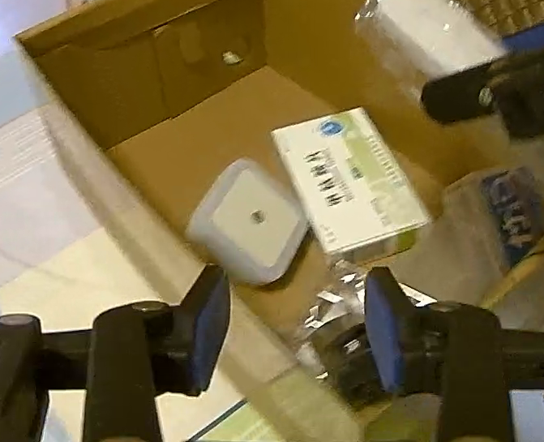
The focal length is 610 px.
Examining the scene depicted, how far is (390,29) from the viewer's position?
0.740 ft

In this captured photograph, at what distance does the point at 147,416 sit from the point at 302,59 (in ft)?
1.444

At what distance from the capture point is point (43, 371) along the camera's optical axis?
95mm

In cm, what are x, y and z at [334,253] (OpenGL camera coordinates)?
(3.6, -1.9, -35.3)

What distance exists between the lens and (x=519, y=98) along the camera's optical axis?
151mm

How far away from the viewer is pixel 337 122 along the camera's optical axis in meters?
0.436

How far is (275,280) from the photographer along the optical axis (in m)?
0.378

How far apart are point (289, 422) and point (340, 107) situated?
28.1 cm

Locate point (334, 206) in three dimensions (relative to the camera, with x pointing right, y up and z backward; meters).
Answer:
(0.039, 0.009, -0.376)

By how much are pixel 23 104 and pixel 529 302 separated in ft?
1.514

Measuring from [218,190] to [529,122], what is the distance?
0.232 meters

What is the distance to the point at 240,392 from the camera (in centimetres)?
33.1

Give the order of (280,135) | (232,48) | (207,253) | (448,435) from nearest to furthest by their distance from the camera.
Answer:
(448,435) < (207,253) < (280,135) < (232,48)

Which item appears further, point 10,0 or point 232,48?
point 10,0

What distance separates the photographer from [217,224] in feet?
1.155

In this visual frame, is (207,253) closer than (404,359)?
No

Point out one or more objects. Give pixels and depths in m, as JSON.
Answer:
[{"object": "white-green carton", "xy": [349, 177], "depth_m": 0.392}, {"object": "white square puck", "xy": [246, 221], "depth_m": 0.360}]

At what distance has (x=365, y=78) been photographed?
42.8 centimetres
